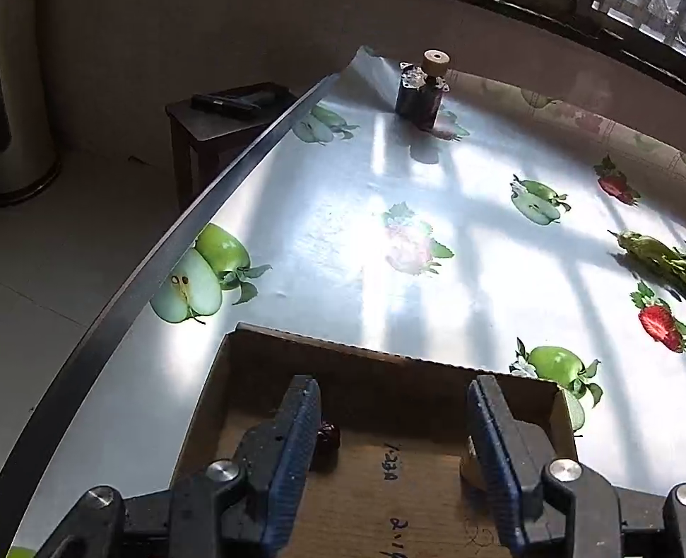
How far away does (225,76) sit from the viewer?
127.1cm

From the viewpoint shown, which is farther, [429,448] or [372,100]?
[372,100]

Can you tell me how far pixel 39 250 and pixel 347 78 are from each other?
4.418 ft

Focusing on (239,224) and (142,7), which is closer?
(239,224)

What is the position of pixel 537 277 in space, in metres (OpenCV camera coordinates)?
(0.172, -0.001, 0.360)

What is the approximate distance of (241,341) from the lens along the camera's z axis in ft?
0.807

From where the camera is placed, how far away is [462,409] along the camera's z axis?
260 millimetres

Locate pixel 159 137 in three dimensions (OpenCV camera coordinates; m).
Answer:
(-0.719, -0.533, 1.507)

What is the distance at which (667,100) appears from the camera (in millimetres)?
921

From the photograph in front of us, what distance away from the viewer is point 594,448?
0.247 m

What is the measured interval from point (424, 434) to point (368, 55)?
519mm

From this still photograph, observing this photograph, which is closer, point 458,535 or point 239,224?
point 458,535

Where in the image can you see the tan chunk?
[472, 469]

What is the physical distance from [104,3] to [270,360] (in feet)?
5.179

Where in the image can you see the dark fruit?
(328, 437)

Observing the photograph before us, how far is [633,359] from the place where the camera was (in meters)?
0.304

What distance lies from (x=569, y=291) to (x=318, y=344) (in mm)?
246

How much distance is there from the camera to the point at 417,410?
10.07 inches

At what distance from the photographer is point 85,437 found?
195 mm
